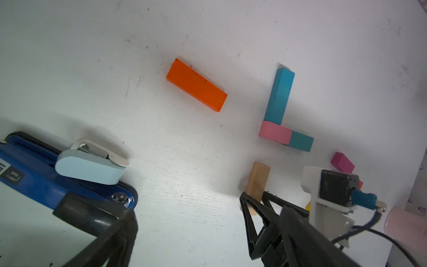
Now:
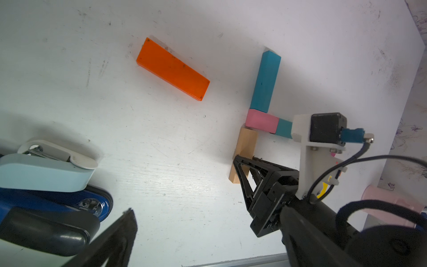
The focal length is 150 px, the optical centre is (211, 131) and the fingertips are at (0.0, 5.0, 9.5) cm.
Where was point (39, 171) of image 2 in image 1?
[87, 164]
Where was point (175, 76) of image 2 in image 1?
[197, 90]
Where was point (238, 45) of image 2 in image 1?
[254, 62]
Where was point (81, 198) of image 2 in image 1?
[113, 191]
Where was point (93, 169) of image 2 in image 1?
[126, 167]
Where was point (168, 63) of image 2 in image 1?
[192, 79]
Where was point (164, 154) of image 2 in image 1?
[183, 158]
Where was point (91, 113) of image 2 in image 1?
[126, 119]
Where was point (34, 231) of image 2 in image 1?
[81, 213]
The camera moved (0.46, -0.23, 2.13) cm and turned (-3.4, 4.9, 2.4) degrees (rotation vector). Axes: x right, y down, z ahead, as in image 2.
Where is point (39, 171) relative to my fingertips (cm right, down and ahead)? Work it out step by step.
In image 1: (87, 164)
Lens distortion: small
With the camera's turn undone = (87, 164) rotated by (3.4, -4.9, -2.4) degrees = (67, 163)
Parallax in x = 67 - 39 = 28 px
Pixels from centre = 67 - 211 = -144 px
Depth = (focal length * move right - pixels from centre * move ahead) / parallax = (150 * 0.46 - (-144) * 2.13) / 28 = (69 - (-306.72)) / 28 = 375.72 / 28 = 13.4 cm
Right of the camera ≈ -15.4 cm
Down from the camera ≈ 3.4 cm
Offset = (right, down, depth) - fingertips = (-15.4, 3.4, 13.4) - (0.0, 5.0, 9.5) = (-15.4, -1.6, 3.9) cm
Would the fingertips close on that exact spot? no
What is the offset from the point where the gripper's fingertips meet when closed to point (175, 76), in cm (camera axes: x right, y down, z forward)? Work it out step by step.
In image 1: (197, 90)
Lens distortion: small
With the camera's turn undone = (197, 90) rotated by (3.4, -4.9, -2.4) degrees = (182, 81)
Parallax in x = 182 - 175 = 7 px, too small to triangulate
Depth ≈ 18.9 cm
Right of the camera ≈ -4.5 cm
Down from the camera ≈ -6.5 cm
Offset = (right, down, depth) - fingertips = (-4.5, -6.5, 18.9) - (0.0, 5.0, 9.5) = (-4.5, -11.5, 9.4) cm
Would the fingertips close on that exact spot? no
